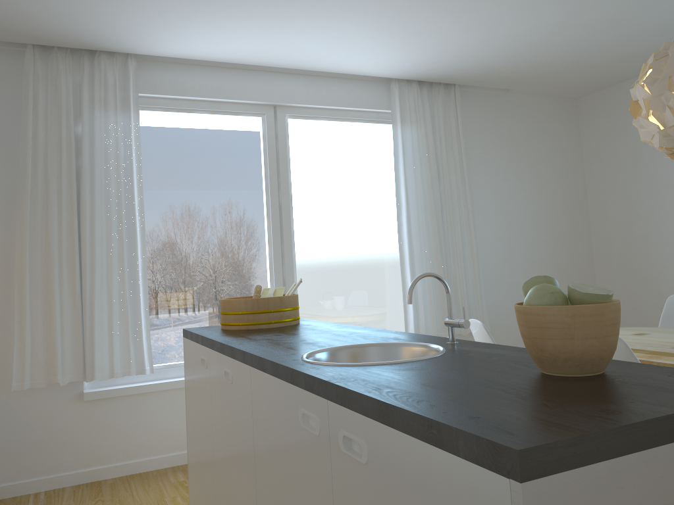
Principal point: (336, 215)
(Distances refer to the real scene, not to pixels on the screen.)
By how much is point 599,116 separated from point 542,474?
17.4 ft

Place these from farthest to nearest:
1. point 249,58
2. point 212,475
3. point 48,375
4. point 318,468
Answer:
point 249,58 > point 48,375 > point 212,475 > point 318,468

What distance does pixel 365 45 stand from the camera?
3958 mm

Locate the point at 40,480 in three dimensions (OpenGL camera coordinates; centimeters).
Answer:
(-175, -157, -344)

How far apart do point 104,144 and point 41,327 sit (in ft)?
3.90

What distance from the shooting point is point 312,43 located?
152 inches

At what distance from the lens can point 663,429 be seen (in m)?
0.83

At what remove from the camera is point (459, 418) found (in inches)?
34.9

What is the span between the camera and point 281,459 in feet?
5.07

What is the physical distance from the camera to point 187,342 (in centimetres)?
278

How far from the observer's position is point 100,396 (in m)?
3.59

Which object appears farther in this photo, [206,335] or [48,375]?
[48,375]

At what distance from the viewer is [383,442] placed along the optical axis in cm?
103

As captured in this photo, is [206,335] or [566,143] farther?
[566,143]

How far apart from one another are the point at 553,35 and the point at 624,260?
7.52ft

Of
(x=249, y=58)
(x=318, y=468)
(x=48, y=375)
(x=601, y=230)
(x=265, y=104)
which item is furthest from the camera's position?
(x=601, y=230)

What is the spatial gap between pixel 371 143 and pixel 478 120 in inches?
41.8

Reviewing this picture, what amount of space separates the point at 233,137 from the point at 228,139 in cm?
4

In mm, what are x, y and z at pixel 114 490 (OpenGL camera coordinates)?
(-1296, -1597, -3388)

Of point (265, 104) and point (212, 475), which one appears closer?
point (212, 475)

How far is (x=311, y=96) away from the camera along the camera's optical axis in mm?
4473

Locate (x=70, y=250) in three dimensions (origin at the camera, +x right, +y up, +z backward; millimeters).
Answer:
(-1642, -212, -3592)

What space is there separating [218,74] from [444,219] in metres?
2.10
